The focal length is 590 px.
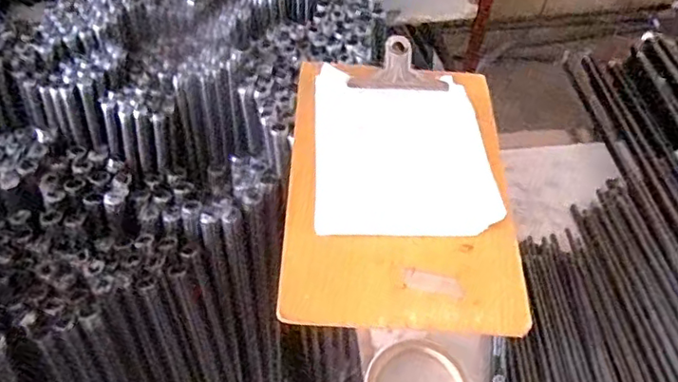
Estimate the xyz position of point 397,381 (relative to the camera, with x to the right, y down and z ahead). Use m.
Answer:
(0.052, 0.169, 0.529)

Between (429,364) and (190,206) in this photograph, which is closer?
(429,364)

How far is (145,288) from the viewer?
0.67m

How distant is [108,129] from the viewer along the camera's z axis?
72.9 cm

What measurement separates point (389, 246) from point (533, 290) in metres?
0.19

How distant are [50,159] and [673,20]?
2.779 feet

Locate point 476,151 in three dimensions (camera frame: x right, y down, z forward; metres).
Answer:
(0.127, -0.037, 0.552)

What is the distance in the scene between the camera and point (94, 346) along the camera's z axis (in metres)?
0.66

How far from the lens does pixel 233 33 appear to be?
76.5 cm

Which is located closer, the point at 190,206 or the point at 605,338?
the point at 605,338

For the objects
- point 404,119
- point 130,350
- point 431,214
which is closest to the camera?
point 431,214

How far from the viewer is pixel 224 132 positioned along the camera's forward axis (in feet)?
2.46

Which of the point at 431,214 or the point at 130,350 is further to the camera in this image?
the point at 130,350

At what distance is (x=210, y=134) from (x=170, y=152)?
5.4 centimetres

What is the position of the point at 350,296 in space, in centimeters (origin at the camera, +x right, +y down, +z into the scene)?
(0.9, 8.2, 45.9)

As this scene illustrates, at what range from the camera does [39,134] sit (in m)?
0.73

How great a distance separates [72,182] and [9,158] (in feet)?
0.29

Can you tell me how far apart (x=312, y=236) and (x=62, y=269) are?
13.60 inches

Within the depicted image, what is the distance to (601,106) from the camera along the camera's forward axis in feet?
2.39

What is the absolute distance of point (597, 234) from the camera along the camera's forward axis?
2.091ft

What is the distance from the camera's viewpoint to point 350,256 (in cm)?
48.0

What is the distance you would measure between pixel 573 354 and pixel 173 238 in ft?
1.48

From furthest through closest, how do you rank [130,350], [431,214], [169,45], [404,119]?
[169,45] → [130,350] → [404,119] → [431,214]
